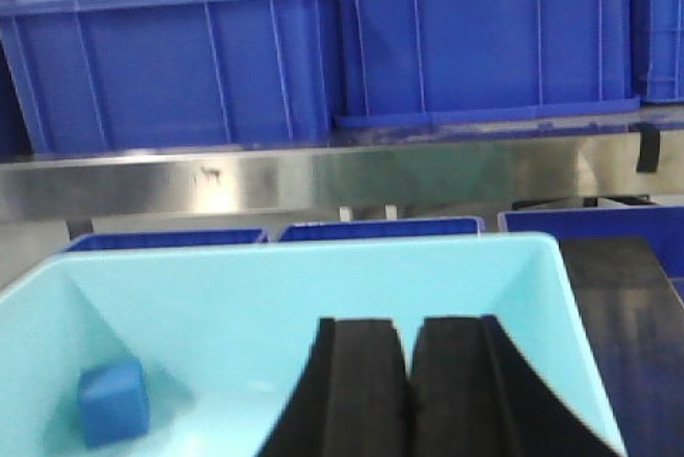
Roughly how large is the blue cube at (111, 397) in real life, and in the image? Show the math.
Physical size ≈ 4.8 cm
Edge pixels: (106, 363), (119, 441)
Size in the image = √((119 - 106)² + (441 - 363)²) = 79 px
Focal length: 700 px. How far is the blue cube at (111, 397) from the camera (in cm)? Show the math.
Distance from the camera = focal length × physical size / size in the image = 700 × 4.8 / 79 = 42.5 cm
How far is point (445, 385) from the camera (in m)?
0.10
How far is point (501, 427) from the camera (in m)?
0.09
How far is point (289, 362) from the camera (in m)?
0.45
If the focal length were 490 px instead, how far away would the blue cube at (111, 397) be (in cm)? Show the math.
Distance from the camera = focal length × physical size / size in the image = 490 × 4.8 / 79 = 29.8 cm
